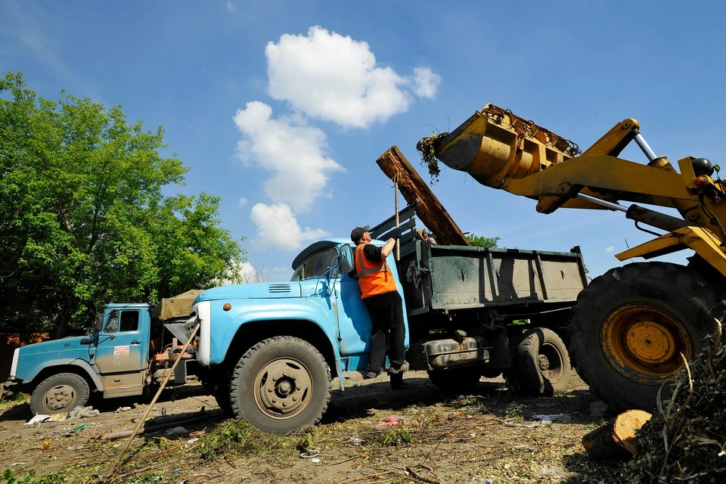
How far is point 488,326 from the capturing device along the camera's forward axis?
20.0 ft

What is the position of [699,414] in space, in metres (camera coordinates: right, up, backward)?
(1.81, -0.93, -2.20)

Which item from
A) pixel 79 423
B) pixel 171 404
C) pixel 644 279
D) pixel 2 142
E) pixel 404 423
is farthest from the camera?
pixel 2 142

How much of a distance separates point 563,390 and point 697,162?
377 centimetres

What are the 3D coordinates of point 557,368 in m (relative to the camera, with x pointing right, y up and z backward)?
(3.10, -2.02, -6.50)

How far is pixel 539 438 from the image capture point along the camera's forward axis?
3764 millimetres

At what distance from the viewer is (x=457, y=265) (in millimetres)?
5805

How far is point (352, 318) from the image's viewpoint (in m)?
5.05

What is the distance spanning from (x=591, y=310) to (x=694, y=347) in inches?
36.3

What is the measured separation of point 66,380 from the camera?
8.34 m

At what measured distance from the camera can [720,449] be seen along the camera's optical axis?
1942mm

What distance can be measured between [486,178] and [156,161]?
605 inches

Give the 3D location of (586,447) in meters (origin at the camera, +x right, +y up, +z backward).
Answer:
(1.69, -1.55, -3.08)

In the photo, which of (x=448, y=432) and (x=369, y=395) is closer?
(x=448, y=432)

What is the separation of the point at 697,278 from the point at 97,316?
35.6ft

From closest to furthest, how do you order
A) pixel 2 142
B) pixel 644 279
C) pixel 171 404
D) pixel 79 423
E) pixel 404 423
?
pixel 644 279
pixel 404 423
pixel 79 423
pixel 171 404
pixel 2 142

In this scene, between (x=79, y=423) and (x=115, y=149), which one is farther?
(x=115, y=149)

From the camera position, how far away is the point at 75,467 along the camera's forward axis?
384 centimetres

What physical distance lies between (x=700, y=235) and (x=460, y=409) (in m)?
3.33

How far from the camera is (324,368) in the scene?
180 inches

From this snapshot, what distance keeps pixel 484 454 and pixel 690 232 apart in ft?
9.32

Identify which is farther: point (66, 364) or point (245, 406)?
point (66, 364)

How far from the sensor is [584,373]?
432cm
